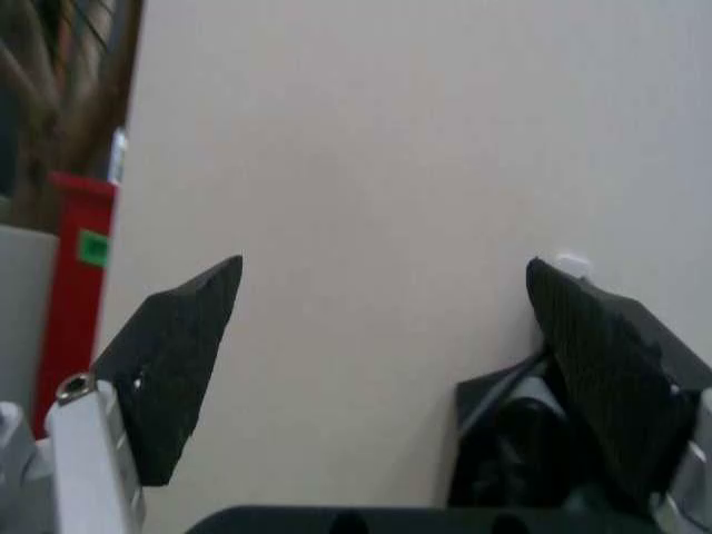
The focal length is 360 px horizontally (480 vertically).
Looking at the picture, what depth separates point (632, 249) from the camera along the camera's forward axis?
48.7 centimetres

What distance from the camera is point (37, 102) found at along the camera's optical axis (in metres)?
0.73

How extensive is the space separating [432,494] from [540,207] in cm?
32.2

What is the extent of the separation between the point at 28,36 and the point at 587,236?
1.07m

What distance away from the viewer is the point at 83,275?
1.899 ft

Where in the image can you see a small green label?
(95, 247)

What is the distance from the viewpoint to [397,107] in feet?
1.53

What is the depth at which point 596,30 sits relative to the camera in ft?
1.57

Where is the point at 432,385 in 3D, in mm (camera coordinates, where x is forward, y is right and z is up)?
(479, 103, -115)

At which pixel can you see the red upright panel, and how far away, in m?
(73,289), 0.577 m

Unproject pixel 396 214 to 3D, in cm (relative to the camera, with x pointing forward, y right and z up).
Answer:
(47.0, 5.5, 5.4)

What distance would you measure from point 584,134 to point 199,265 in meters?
0.52

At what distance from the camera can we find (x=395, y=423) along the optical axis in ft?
1.57

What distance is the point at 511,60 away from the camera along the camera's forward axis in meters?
0.47

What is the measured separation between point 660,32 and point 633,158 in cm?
13.1

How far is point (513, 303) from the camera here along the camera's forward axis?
481 mm
